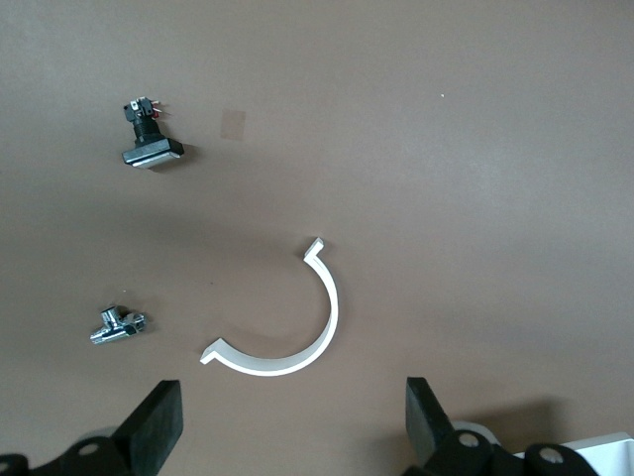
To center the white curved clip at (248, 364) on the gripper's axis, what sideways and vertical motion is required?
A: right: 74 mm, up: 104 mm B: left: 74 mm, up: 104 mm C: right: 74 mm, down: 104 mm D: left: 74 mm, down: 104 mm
D: left: 74 mm, down: 104 mm
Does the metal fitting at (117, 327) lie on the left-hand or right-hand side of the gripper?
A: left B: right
A: left
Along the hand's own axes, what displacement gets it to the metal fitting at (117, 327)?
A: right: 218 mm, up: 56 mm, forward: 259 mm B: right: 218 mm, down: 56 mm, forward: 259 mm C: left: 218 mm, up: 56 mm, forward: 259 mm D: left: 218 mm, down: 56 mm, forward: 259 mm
D: left: 218 mm, down: 56 mm, forward: 259 mm
